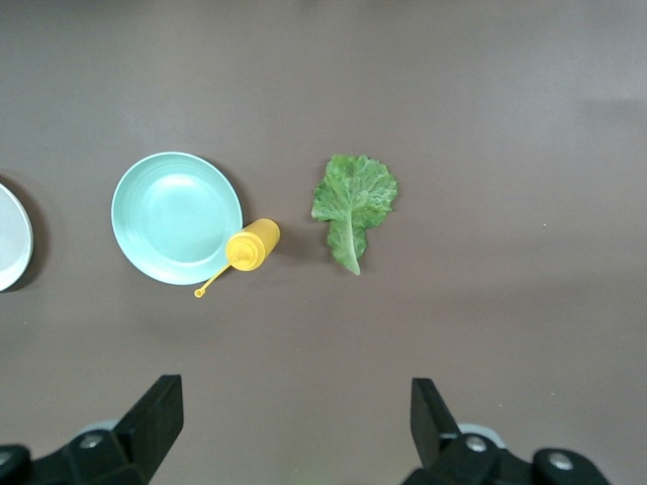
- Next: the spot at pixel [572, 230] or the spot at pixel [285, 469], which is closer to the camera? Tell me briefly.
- Closer: the spot at pixel [572, 230]
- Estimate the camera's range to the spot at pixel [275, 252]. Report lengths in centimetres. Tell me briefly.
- Approximately 61.0 centimeters.
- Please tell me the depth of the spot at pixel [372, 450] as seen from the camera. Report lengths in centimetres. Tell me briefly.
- About 67.1 centimeters.
